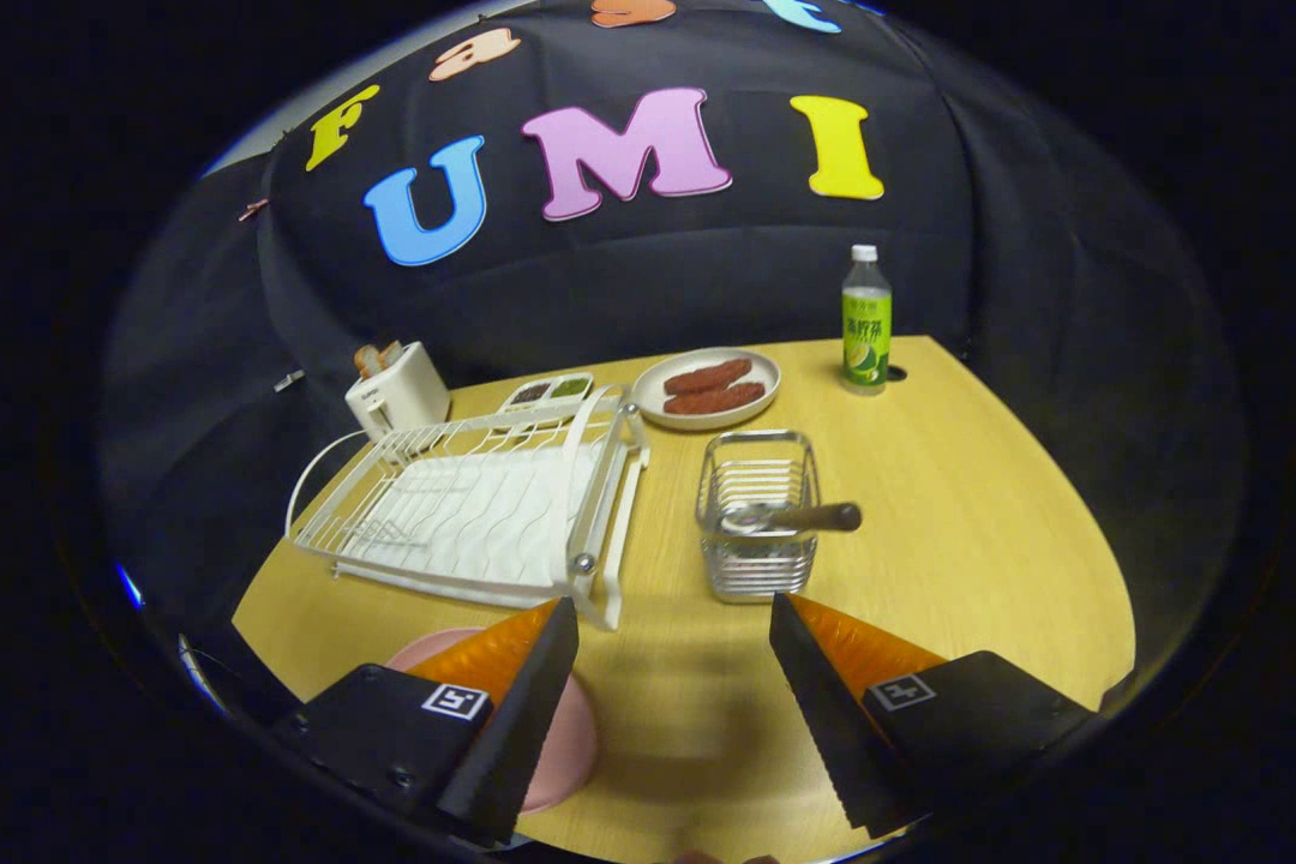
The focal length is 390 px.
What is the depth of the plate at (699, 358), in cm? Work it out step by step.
Real size ≈ 19.6 cm
Edges: (633, 389), (777, 389)
Apparent size = 777 − 633 = 144 px
Depth = focal length × real size / apparent size = 390 × 19.6 / 144 = 53.1 cm
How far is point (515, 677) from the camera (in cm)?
8.3
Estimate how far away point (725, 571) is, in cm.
24.8
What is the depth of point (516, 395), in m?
0.639
